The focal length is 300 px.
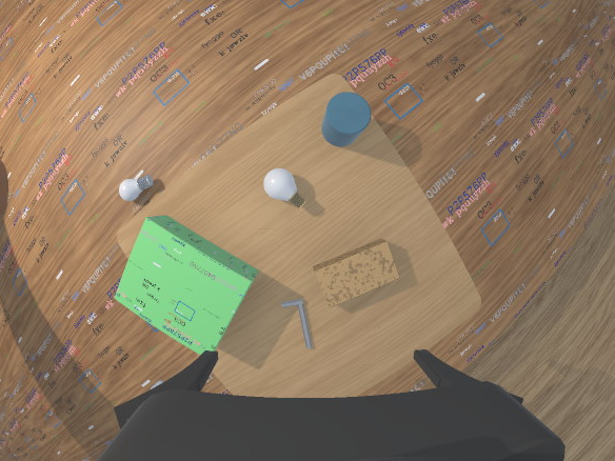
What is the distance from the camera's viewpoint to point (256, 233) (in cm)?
27.2

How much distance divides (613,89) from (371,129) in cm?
45.7

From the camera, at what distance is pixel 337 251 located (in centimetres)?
27.5

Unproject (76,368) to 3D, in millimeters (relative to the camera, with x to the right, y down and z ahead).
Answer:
(-298, 179, 280)

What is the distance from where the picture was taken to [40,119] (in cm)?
25.3

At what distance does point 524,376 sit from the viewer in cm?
48.9

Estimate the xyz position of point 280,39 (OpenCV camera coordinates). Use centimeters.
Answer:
(-2.7, -18.9, 25.7)

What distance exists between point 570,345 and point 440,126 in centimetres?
58.7

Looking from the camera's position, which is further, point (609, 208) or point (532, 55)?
point (609, 208)

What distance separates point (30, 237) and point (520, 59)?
2.121ft

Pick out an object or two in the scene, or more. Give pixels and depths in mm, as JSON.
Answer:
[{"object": "hex key", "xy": [302, 319], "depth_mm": 275}, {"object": "box", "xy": [356, 272], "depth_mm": 253}, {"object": "cylinder", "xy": [345, 119], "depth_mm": 214}, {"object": "bulb", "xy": [282, 186], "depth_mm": 244}]

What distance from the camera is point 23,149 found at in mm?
255

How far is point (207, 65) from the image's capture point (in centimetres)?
25.7

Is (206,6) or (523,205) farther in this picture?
(523,205)

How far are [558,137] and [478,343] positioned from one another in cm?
27.2

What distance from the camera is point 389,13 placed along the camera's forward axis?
0.256m

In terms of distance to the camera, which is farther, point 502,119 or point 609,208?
point 609,208

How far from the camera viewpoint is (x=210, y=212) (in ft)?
0.882
